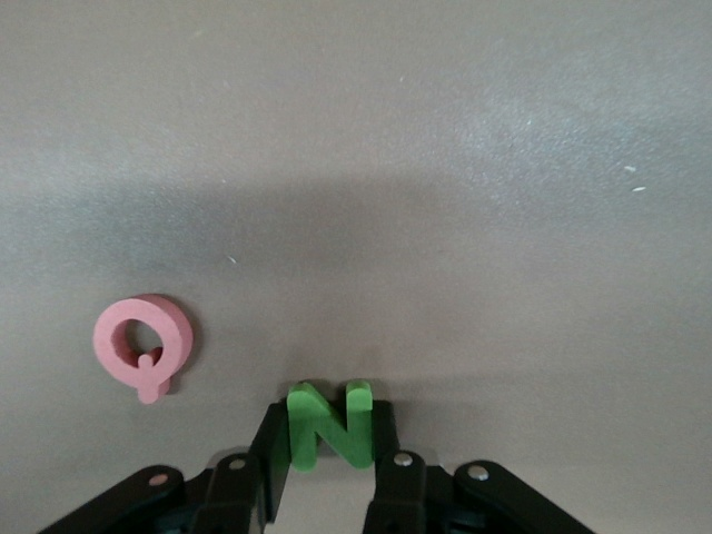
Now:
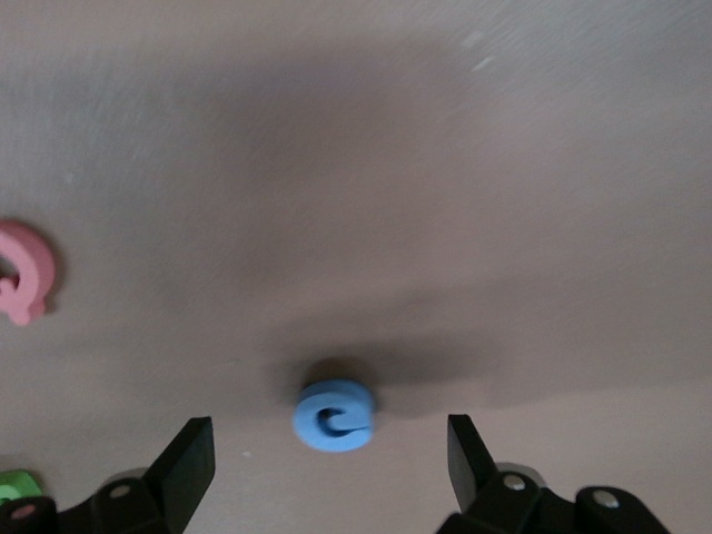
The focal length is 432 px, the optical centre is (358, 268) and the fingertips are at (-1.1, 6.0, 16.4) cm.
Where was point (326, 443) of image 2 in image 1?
out of view
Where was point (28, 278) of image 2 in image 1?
[171, 351]
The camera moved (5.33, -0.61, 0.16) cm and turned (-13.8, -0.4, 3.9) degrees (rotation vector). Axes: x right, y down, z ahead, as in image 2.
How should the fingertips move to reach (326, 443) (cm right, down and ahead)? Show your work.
Match in image 1: out of view, so can't triangulate
Depth by eye ≈ 17.1 cm
Right of the camera = (x − centre x) × depth ÷ focal length = (326 − 358) × 17.1 ÷ 432 = -1.3 cm
Down from the camera = (y − centre y) × depth ÷ focal length = (443 − 268) × 17.1 ÷ 432 = 6.9 cm
Offset = (right, down, depth) − fingertips = (-1.3, 6.9, 17.1) − (-1.1, 6.0, 16.4) = (-0.2, 0.9, 0.7) cm
Would closing now pinch that exact spot? maybe
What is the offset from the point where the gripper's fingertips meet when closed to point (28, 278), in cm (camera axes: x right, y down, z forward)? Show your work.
Match in image 1: (171, 351)
Lens distortion: small
Corrected for the turn = (171, 351) rotated by (13.8, 0.4, -3.9) degrees = (181, 258)
Disparity in x = 181 − 28 = 153 px
Pixels from centre = 181 − 358 = -177 px
Depth = (focal length × move right − pixels from centre × move ahead) ÷ disparity = (432 × 5.33 − (-177) × 0.16) ÷ 153 = (2302.56 − (-28.32)) ÷ 153 = 2330.88 ÷ 153 = 15.2 cm
Right of the camera ≈ -11.8 cm
Down from the camera ≈ 0.4 cm
Offset = (right, down, depth) − fingertips = (-11.8, 0.4, 15.2) − (-1.1, 6.0, 16.4) = (-10.7, -5.6, -1.2) cm
Would closing now pinch that exact spot? no
